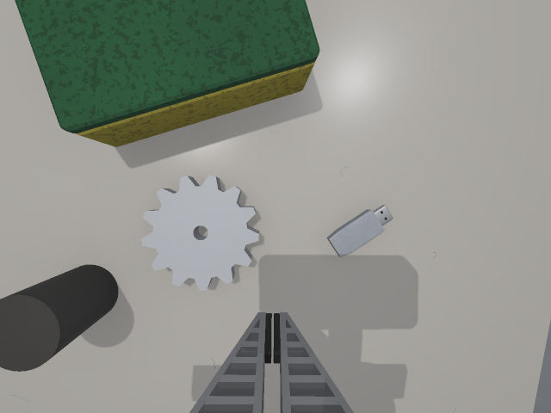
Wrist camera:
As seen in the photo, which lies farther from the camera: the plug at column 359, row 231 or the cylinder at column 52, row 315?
the plug
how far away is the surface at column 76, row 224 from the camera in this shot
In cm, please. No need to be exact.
~14 centimeters
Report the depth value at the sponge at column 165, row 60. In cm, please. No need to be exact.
~10 centimeters
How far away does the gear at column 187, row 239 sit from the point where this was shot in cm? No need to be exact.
~13 centimeters
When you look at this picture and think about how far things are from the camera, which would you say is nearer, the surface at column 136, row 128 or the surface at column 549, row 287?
the surface at column 136, row 128
